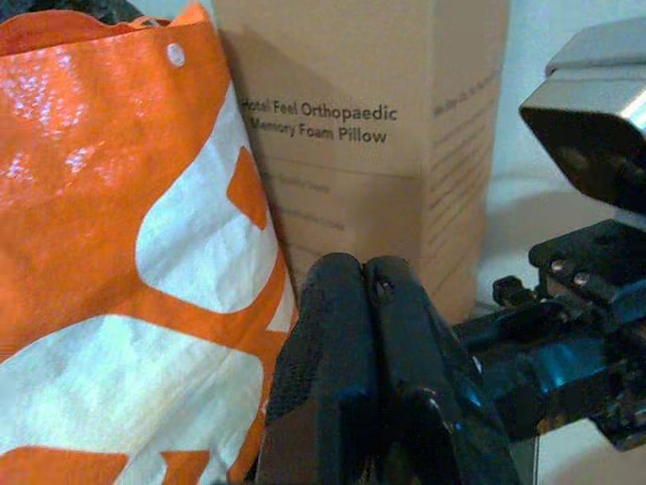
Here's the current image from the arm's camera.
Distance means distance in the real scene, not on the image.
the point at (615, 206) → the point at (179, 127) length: 20 cm
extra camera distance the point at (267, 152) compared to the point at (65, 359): 14 cm
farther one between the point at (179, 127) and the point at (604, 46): the point at (179, 127)
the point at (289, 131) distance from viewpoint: 31 cm
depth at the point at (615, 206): 12 cm
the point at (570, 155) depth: 11 cm
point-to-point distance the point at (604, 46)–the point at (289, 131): 24 cm
